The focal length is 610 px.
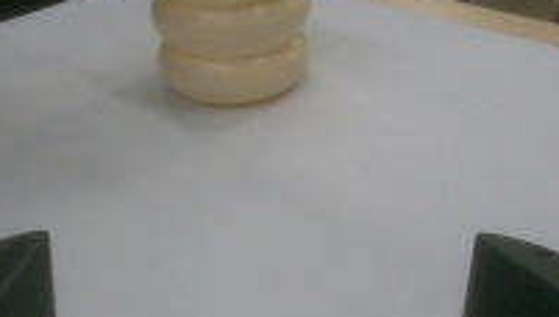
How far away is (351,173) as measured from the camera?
0.335m

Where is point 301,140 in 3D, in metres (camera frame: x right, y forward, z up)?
(0.012, 0.363, 0.010)

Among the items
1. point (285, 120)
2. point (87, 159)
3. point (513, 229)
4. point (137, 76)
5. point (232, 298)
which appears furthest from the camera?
point (137, 76)

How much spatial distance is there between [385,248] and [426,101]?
14.8 cm

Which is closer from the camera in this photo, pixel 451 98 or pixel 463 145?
pixel 463 145

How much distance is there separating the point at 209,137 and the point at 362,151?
91 mm

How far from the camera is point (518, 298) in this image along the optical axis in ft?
0.304

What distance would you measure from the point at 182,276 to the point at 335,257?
2.76 inches

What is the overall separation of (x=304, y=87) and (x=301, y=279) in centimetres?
18.4

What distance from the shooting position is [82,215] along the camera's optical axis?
0.304 meters

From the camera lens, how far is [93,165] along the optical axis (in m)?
0.345

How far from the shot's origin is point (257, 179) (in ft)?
1.085

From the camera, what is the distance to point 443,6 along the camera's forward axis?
604 mm

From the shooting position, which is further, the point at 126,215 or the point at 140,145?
the point at 140,145

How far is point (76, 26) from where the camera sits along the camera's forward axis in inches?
20.67

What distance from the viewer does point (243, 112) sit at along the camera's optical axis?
1.286ft

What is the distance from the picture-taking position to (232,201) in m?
0.313

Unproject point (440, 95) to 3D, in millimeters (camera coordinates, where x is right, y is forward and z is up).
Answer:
(101, 408, 39)

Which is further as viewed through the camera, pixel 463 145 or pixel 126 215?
pixel 463 145

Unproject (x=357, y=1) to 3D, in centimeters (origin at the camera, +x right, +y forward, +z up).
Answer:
(6.5, 55.4, 13.4)

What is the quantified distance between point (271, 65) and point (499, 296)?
1.003 ft

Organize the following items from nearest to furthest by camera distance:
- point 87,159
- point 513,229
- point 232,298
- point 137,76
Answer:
point 232,298, point 513,229, point 87,159, point 137,76

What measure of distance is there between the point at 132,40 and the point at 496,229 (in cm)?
32.8
